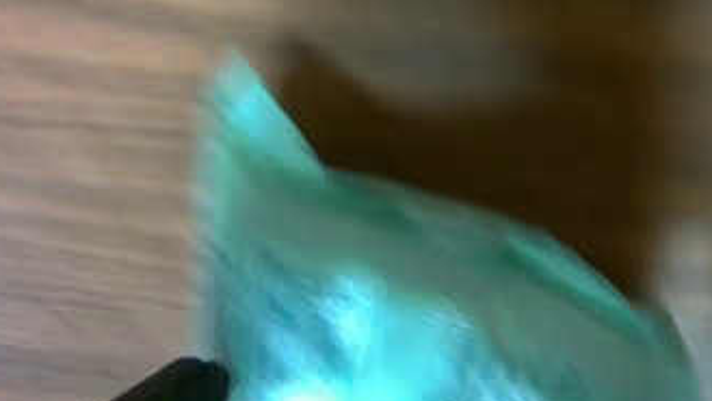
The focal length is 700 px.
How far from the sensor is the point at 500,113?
0.345 ft

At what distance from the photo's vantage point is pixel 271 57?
0.115m

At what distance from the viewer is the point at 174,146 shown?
12.6 centimetres

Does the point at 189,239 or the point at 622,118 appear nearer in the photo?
the point at 622,118

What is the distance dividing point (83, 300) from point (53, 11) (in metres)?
0.054

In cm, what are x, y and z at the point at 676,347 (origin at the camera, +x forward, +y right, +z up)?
(10.7, 5.1, -2.4)

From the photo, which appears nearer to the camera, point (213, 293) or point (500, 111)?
point (500, 111)

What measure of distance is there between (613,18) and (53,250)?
0.109 metres

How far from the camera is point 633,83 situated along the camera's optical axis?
9.7 centimetres

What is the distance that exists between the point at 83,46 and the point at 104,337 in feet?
0.183

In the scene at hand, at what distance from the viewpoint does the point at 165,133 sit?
126 mm

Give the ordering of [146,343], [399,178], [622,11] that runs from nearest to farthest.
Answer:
[622,11] < [399,178] < [146,343]

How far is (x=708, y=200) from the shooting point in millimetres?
99

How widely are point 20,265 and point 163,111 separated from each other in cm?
4.6

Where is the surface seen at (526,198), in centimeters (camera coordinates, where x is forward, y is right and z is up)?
(10.9, 2.7, 0.0)

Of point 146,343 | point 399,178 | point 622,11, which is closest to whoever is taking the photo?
point 622,11

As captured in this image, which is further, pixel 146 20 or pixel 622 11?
pixel 146 20

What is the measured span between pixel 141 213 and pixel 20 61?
0.107 ft

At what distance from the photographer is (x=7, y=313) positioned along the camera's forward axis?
152mm

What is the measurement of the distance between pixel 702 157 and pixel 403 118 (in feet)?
0.151

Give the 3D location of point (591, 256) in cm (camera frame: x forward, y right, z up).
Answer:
(10.8, 3.8, -0.9)

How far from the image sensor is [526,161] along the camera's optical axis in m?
0.106

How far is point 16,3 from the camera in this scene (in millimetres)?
127
